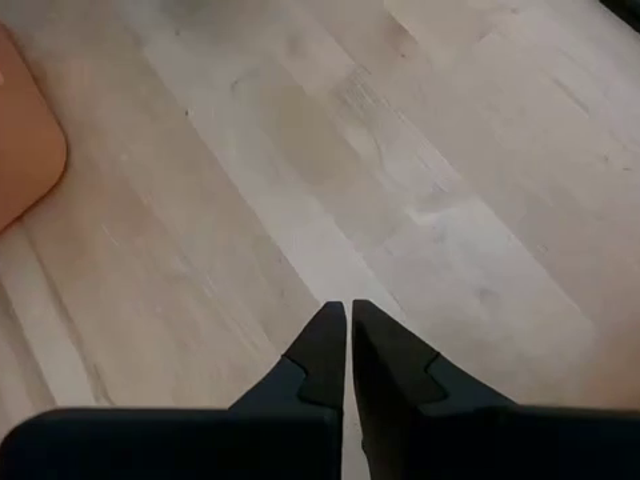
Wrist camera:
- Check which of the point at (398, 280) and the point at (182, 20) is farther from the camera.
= point at (182, 20)
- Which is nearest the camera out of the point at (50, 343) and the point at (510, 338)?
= point at (510, 338)
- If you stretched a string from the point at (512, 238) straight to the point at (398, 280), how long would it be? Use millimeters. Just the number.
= 83
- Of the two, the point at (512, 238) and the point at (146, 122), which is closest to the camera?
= point at (512, 238)
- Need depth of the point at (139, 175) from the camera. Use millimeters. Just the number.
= 379
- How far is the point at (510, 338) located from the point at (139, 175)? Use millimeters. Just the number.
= 325
